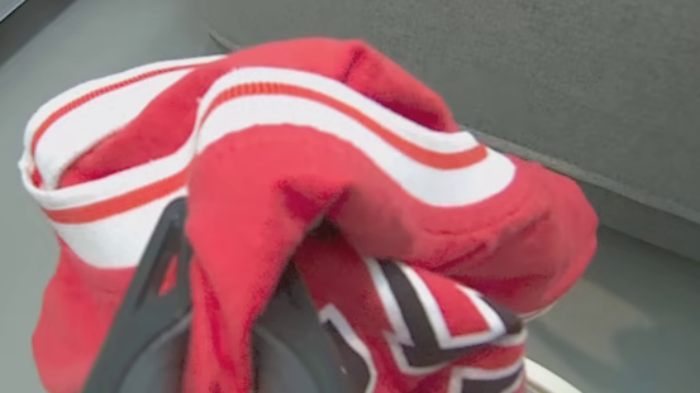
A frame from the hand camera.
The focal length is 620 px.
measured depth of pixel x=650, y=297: 50 centimeters
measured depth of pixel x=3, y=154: 53 centimeters
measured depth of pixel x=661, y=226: 44 centimeters
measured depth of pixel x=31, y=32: 63 centimeters
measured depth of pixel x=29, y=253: 48 centimeters
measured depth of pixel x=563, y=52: 35 centimeters
